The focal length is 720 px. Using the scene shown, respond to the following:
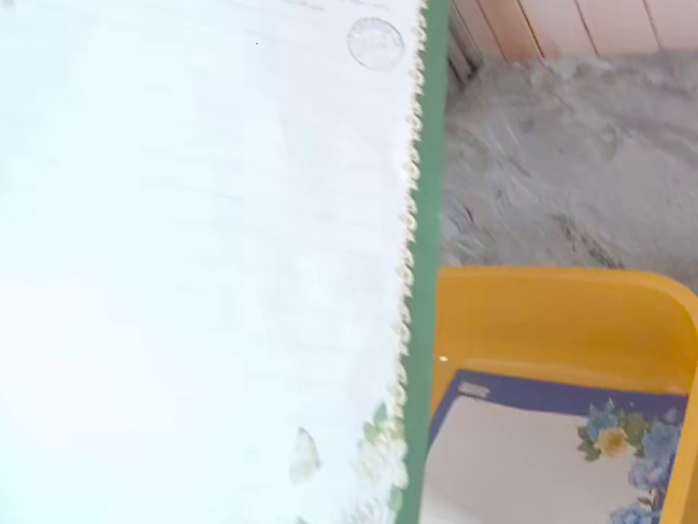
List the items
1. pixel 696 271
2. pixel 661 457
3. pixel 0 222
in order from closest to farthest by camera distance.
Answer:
pixel 0 222 < pixel 661 457 < pixel 696 271

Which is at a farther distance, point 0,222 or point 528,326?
point 528,326

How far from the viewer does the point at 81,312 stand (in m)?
0.186

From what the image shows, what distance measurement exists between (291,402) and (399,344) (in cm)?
3.2

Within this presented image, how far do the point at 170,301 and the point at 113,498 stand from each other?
0.046 metres

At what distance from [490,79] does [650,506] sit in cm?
47.3

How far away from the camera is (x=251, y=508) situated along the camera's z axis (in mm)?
184

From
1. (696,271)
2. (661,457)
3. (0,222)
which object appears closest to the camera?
(0,222)

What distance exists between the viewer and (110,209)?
0.190 meters

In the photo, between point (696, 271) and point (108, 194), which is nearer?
point (108, 194)

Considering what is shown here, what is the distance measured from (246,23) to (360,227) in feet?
0.211

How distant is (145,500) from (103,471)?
0.012 metres

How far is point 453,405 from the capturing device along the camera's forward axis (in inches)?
18.31

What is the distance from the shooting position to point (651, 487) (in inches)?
13.93

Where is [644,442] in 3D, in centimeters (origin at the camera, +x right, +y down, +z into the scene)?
(15.6, 8.8, 37.0)

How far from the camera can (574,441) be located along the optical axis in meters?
0.397

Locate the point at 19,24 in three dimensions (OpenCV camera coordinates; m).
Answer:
(-0.086, -0.059, 0.198)

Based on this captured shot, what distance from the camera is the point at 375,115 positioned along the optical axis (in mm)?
209

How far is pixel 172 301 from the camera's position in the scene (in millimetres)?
189

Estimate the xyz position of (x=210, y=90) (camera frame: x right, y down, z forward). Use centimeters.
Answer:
(-3.8, -4.4, 20.2)

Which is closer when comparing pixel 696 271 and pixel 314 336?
pixel 314 336

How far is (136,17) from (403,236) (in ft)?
0.304

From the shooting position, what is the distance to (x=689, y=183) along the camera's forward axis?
47.0 cm
